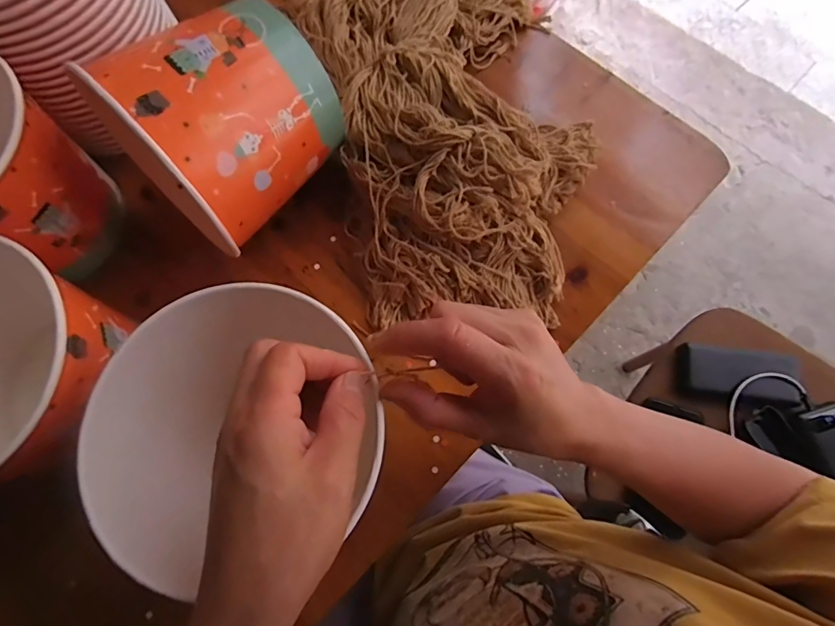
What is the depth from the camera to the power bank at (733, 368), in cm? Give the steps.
Opposite edges: (676, 362), (800, 376)
Actual span across the line of sight ≈ 17.5 cm
Apparent span = √((800 − 676)² + (376 − 362)²) = 125 px
Focal length ≈ 460 px
Depth = focal length × actual span / apparent span = 460 × 17.5 / 125 = 64.4 cm
